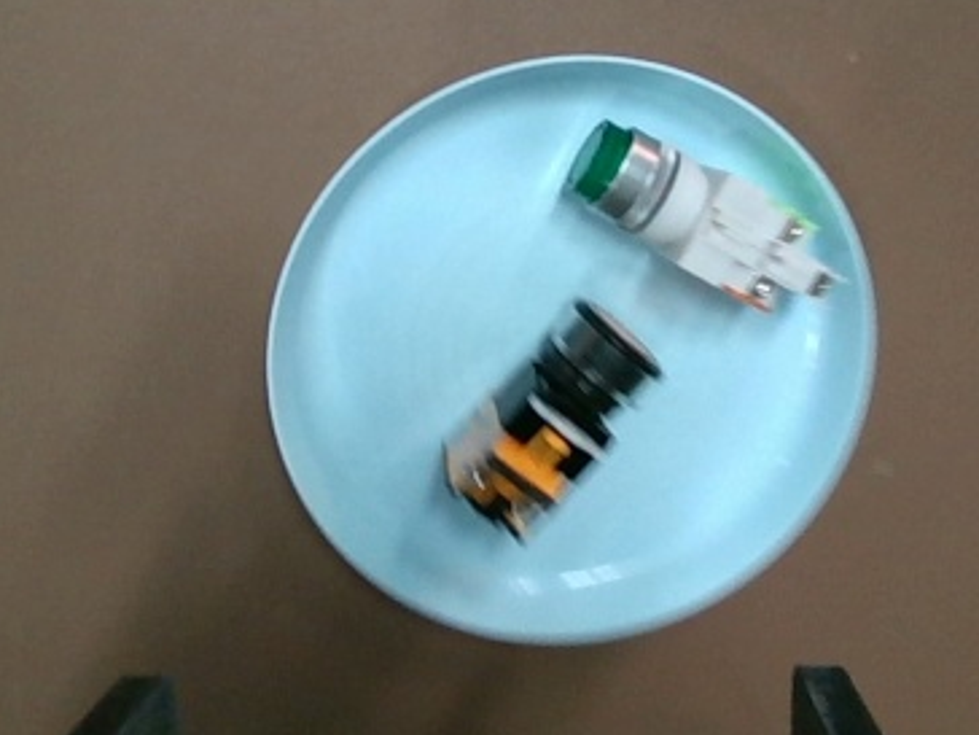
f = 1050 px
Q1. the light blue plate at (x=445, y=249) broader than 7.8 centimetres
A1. yep

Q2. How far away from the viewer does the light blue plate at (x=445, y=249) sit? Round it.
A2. Close to 12 inches.

